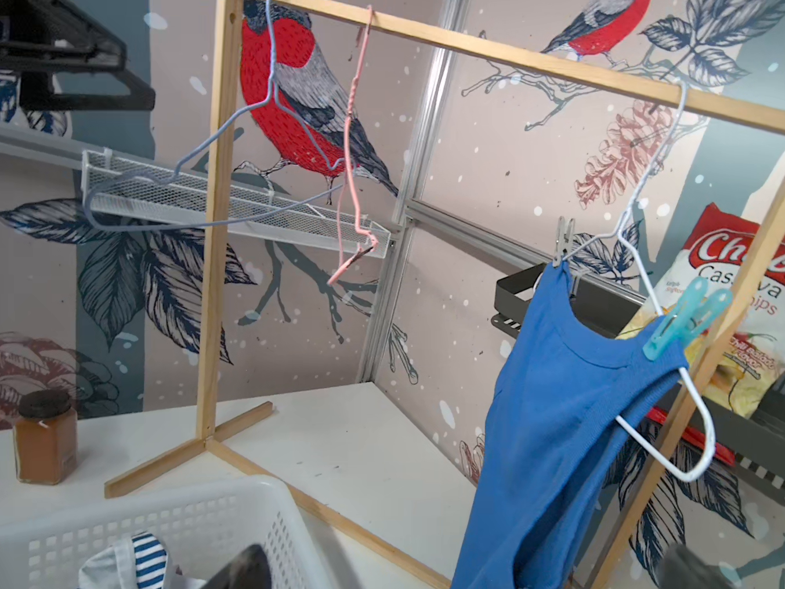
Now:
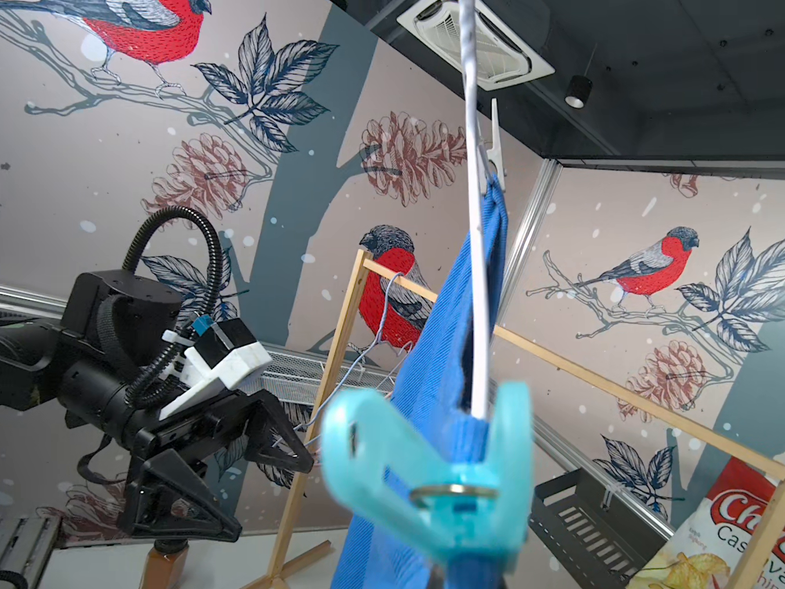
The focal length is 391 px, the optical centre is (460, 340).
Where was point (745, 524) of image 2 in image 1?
[728, 258]
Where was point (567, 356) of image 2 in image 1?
[517, 155]
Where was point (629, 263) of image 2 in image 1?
[582, 18]
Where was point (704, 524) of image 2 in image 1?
[683, 272]
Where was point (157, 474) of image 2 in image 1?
moved
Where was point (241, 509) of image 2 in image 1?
[151, 384]
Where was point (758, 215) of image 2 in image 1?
out of view
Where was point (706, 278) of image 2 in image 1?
[675, 8]
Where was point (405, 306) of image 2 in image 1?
[313, 111]
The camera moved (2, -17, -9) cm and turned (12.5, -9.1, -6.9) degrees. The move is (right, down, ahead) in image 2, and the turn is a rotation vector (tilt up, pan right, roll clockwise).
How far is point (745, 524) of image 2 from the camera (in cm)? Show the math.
Match in image 1: (728, 258)
Lens distortion: small, but non-square pixels can throw off triangulation
Estimated depth ≈ 49.0 cm
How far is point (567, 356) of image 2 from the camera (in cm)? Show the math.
Match in image 1: (517, 155)
Lens distortion: small, but non-square pixels can throw off triangulation
Estimated depth ≈ 84.1 cm
